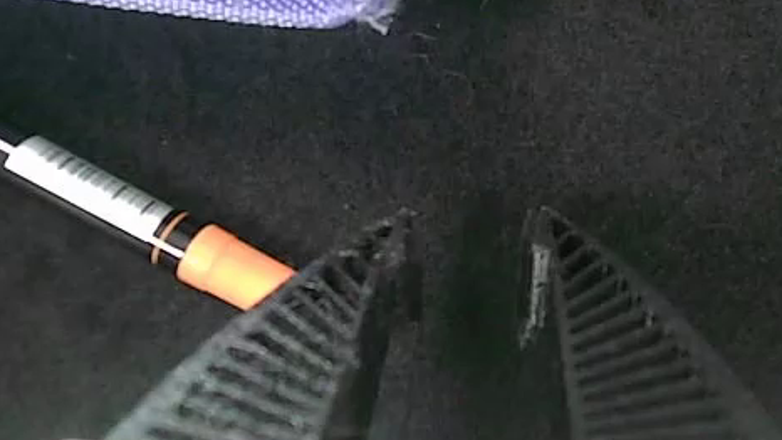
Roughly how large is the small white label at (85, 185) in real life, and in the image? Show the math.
Actual size ≈ 3.0 cm
Endpoints: (15, 148), (159, 225)
Apparent size = √((159 − 15)² + (225 − 148)²) = 163 px
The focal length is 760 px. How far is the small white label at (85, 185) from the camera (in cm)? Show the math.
Distance from the camera = focal length × actual size ÷ apparent size = 760 × 3.0 ÷ 163 = 14.0 cm
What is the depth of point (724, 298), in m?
0.140
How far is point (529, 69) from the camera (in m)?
0.144
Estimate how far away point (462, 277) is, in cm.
14.2
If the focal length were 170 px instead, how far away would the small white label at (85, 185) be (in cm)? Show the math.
Distance from the camera = focal length × actual size ÷ apparent size = 170 × 3.0 ÷ 163 = 3.1 cm
